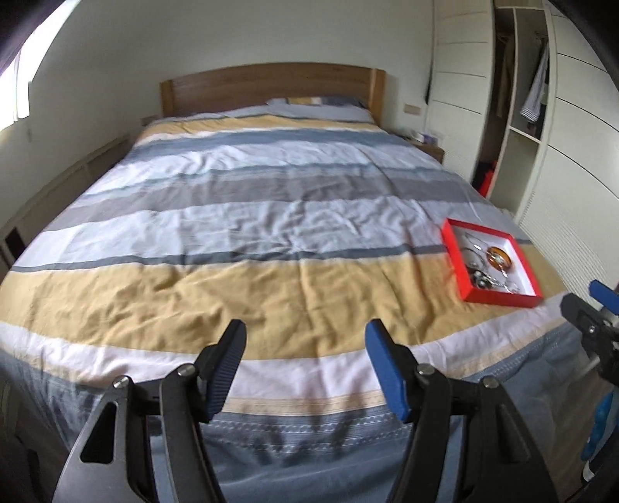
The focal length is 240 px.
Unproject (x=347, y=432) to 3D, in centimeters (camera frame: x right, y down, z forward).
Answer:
(4.5, 18.9, 20.9)

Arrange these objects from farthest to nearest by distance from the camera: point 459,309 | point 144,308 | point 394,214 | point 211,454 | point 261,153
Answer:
point 261,153, point 394,214, point 459,309, point 144,308, point 211,454

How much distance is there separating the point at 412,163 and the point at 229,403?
0.96 metres

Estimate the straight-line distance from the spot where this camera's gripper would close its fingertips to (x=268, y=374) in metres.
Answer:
0.16

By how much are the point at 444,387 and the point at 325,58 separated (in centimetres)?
211.5

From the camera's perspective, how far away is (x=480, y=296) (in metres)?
0.33

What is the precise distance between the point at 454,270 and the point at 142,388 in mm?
477

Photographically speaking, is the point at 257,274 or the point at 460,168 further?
the point at 460,168

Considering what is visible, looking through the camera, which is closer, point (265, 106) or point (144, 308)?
point (144, 308)

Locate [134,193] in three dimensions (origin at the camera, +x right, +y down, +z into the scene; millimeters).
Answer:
(-574, -224, 615)

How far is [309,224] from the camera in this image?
1.600ft

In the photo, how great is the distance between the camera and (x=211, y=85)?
1397mm

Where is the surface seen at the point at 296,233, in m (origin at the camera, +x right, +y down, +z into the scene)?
(-0.020, -0.052, 0.461)

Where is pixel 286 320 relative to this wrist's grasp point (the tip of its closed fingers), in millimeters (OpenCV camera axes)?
(-27, 45, 180)

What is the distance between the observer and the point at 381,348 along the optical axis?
0.09 meters

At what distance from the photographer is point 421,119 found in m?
1.77

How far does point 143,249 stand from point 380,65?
84.27 inches

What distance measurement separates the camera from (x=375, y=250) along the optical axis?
0.43m

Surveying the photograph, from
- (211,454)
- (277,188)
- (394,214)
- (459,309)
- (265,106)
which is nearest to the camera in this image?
(211,454)

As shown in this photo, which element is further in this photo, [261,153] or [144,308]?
[261,153]

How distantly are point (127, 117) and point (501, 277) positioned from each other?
105.64 inches

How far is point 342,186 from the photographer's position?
2.019ft

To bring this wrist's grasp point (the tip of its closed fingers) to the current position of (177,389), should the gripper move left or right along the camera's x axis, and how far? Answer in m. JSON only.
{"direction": "left", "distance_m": 0.042}

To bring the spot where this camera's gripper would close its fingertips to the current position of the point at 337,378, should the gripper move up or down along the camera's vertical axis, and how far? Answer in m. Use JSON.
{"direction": "down", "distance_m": 0.103}

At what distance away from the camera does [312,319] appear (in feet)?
1.04

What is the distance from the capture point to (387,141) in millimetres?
1085

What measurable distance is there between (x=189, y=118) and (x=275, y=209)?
4.685ft
